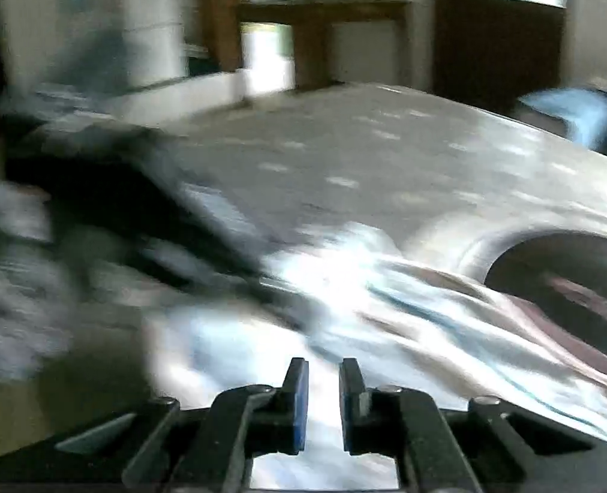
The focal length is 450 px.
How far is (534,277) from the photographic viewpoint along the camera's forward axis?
309 millimetres

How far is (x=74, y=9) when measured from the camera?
3423 mm

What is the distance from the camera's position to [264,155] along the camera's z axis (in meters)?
0.529

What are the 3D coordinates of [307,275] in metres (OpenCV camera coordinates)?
(0.003, 0.020, 0.301)

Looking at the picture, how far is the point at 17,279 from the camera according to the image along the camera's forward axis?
0.161m

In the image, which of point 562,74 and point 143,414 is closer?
point 143,414

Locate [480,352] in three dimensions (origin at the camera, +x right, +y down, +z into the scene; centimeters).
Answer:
(10.7, 6.4, 25.0)

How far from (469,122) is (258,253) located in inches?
20.57

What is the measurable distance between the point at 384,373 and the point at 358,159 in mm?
314

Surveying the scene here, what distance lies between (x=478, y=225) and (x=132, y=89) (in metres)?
4.173

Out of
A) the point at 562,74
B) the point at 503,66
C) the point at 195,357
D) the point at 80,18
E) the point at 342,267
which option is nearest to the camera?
the point at 195,357

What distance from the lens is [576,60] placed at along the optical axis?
1592 mm

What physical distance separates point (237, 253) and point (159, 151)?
58 millimetres

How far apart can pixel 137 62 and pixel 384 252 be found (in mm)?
4058

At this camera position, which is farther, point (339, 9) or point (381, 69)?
point (381, 69)

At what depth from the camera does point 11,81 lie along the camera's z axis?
11.162 ft

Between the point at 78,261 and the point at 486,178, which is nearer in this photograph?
the point at 78,261

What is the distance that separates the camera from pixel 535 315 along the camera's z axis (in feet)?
0.898

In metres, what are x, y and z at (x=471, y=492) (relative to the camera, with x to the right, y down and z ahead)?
(0.023, 0.034, 0.052)

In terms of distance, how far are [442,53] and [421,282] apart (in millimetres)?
2369

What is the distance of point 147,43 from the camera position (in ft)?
11.904

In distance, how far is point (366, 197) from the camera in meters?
0.424

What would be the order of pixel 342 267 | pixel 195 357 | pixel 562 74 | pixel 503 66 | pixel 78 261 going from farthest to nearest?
pixel 503 66, pixel 562 74, pixel 342 267, pixel 195 357, pixel 78 261
